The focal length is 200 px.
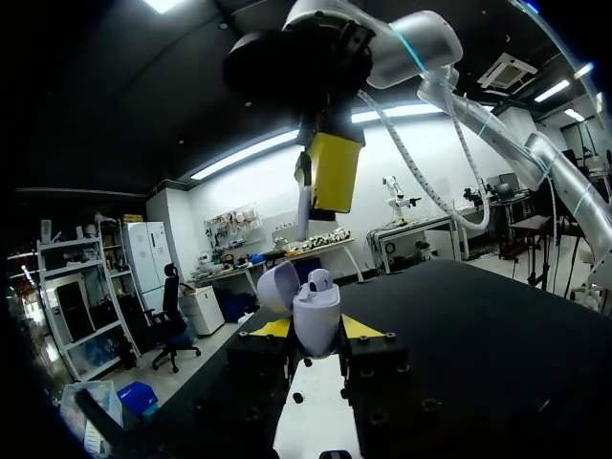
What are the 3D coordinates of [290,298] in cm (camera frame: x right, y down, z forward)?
(-1.5, 3.0, 10.0)

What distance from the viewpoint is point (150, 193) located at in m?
2.87

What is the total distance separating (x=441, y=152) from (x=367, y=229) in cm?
188.8

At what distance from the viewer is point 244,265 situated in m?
2.87

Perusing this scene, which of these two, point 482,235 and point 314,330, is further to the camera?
point 482,235

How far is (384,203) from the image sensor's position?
115.79 inches

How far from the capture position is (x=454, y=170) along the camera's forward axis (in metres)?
2.69

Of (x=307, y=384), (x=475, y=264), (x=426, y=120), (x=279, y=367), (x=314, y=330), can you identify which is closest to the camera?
(x=279, y=367)

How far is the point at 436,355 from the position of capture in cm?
21.3

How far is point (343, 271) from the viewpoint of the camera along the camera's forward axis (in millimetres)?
3057

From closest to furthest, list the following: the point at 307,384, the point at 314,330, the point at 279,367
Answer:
1. the point at 279,367
2. the point at 314,330
3. the point at 307,384

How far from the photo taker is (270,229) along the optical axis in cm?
321.1

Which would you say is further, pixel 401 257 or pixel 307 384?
pixel 401 257

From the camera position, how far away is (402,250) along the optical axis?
291.5cm

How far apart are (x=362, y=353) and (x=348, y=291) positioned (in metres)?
0.57

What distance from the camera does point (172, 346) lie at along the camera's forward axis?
154.9 centimetres

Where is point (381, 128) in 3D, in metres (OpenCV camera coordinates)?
(1.019, -1.878, 2.904)

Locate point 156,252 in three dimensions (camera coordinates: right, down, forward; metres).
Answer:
(-2.665, 0.200, 2.484)

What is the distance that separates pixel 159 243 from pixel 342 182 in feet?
12.08

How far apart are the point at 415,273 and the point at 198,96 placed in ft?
10.76

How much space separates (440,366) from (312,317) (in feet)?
0.74

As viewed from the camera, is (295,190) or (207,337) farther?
(295,190)

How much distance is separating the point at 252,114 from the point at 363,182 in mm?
2158
